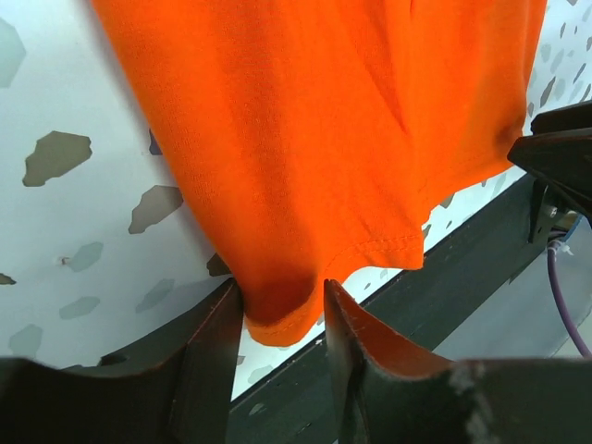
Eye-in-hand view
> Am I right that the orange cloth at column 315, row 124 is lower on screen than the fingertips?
no
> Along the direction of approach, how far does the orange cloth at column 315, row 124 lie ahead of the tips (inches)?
around 1.4 inches
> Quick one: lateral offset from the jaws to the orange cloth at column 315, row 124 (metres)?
0.014 metres to the right
